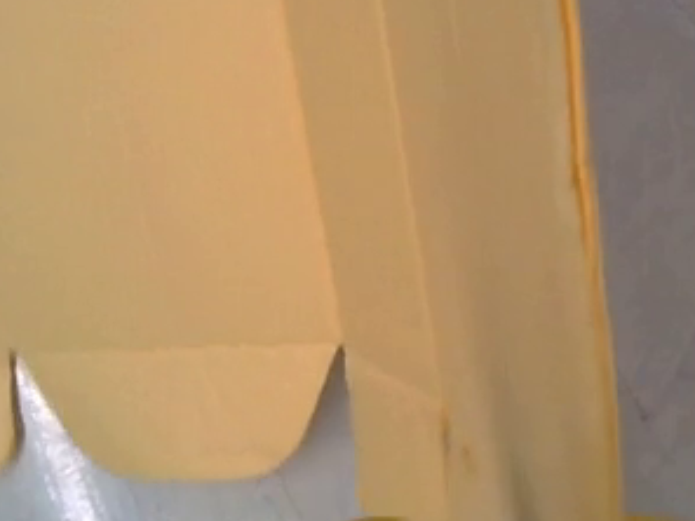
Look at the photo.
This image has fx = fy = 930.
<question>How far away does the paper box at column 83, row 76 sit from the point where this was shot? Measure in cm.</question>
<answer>It's 26.7 cm away.</answer>
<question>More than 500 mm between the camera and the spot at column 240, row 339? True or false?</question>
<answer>False.</answer>
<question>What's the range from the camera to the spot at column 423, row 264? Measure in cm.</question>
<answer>Maybe 25.3 cm.</answer>
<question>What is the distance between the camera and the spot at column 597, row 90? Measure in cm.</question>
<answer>It's about 26.8 cm away.</answer>
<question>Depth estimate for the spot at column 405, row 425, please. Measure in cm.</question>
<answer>Roughly 26.4 cm from the viewpoint.</answer>
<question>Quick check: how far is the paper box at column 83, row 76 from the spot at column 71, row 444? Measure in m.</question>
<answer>Close to 0.105 m.</answer>
